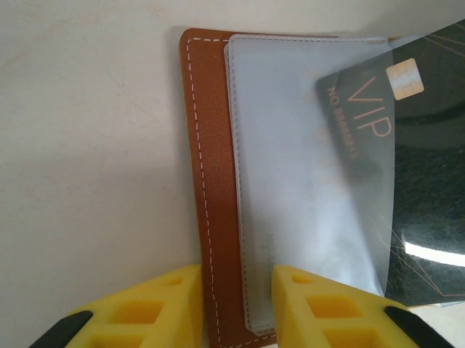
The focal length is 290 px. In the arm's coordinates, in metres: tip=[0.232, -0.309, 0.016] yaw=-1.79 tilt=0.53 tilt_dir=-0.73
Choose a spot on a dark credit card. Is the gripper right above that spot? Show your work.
Dark credit card: at (426, 189)
Spot straight below the gripper: (237, 279)
Error right in the picture ≈ 0.065 m
Error up in the picture ≈ 0.028 m
Picture right, in the arm's axes = (cos(yaw), sin(yaw)) = (cos(-1.79), sin(-1.79)) = (-0.217, -0.976)
Picture up, in the arm's axes = (-sin(yaw), cos(yaw)) = (0.976, -0.217)
Move = error right × picture right + error up × picture up = 0.065 × (-0.217, -0.976) + 0.028 × (0.976, -0.217) = (0.013, -0.070) m
Target = tip + move = (0.232, -0.309) + (0.013, -0.070) = (0.245, -0.379) m
Length of the move = √(0.013² + (-0.070)²) = 0.071 m
Lined up (within 0.02 m)? 0.071 ≥ 0.02, so no
